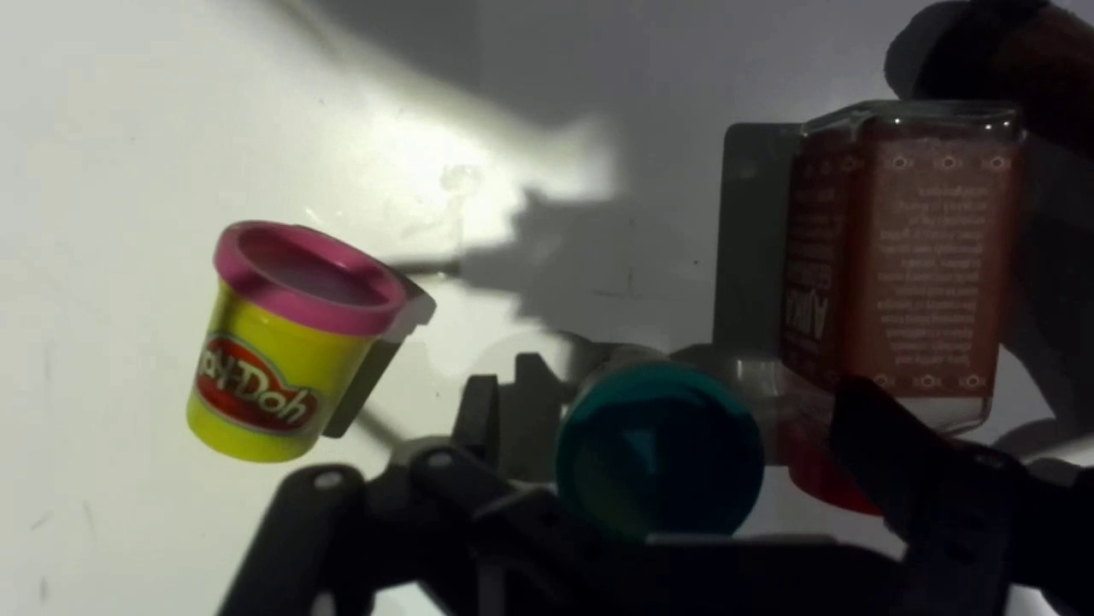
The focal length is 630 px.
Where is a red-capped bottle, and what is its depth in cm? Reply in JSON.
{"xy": [906, 274], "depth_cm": 15.4}
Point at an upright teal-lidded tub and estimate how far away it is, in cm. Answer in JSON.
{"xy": [658, 444], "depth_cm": 15.6}
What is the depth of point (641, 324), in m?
0.202
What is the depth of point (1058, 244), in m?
0.196
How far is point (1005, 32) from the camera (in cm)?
17.0
